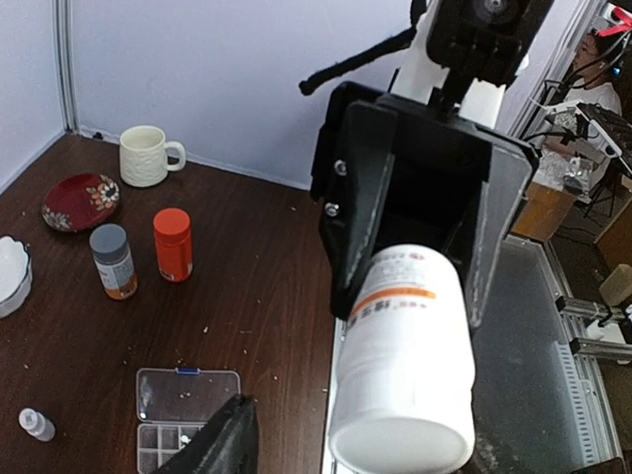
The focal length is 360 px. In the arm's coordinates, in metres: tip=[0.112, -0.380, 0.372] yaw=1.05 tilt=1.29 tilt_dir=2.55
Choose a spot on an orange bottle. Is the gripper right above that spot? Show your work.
Orange bottle: pixel (171, 222)
Where the gripper would land: (348, 414)
Gap right in the picture: about -0.184 m
Gap up in the picture: about 0.304 m
Picture right, in the arm's axes = (cos(yaw), sin(yaw)) = (cos(1.05), sin(1.05)) = (0.498, 0.867)
Picture up, in the arm's axes = (-sin(yaw), cos(yaw)) = (-0.867, 0.498)
Move = gap right * picture right + gap up * picture up = -0.184 * (0.498, 0.867) + 0.304 * (-0.867, 0.498) = (-0.355, -0.008) m
Goal = tip + move = (0.112, -0.380) + (-0.355, -0.008) = (-0.243, -0.388) m
Length of the move = sqrt((-0.355)^2 + (-0.008)^2) = 0.355 m
Lined up (within 0.02 m)? 0.355 >= 0.02, so no
